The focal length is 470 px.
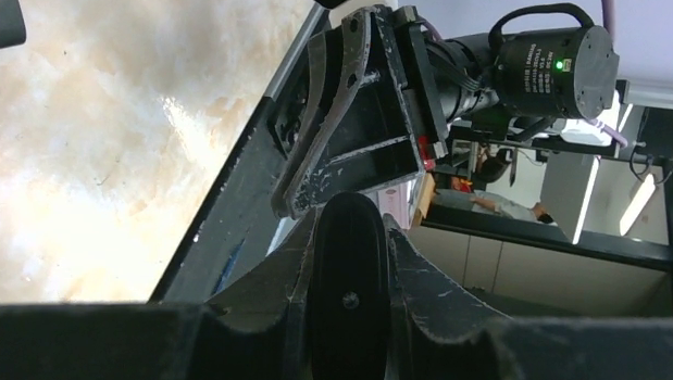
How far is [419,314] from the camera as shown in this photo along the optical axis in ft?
0.25

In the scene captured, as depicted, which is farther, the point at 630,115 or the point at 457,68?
the point at 630,115

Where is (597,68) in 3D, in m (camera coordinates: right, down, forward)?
(0.159, -0.074, 0.276)

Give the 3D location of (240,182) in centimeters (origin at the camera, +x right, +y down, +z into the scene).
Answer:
(-8.2, -0.7, 40.9)

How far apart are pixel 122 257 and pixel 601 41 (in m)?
0.32

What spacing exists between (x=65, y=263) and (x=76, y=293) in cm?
2.2

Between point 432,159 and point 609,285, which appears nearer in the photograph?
point 432,159

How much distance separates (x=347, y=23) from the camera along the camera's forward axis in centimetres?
26.4

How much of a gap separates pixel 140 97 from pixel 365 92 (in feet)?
0.44

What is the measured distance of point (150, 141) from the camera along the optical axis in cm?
29.6

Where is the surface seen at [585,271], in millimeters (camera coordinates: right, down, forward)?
(2246, 738, 4203)

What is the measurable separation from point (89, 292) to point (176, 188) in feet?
0.29

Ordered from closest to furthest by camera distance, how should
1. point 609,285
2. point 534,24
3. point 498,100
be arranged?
point 498,100, point 534,24, point 609,285

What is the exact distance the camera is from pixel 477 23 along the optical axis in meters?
0.75

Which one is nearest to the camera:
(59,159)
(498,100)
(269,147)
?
(59,159)

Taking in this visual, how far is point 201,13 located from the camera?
0.32 metres

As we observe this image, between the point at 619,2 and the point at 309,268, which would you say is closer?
the point at 309,268

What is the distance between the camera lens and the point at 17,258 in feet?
0.74

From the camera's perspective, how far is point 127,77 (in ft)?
0.88

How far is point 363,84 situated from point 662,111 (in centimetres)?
86.4

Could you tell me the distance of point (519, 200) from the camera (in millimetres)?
4258

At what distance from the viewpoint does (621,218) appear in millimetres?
4297

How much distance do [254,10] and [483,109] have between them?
20.3cm
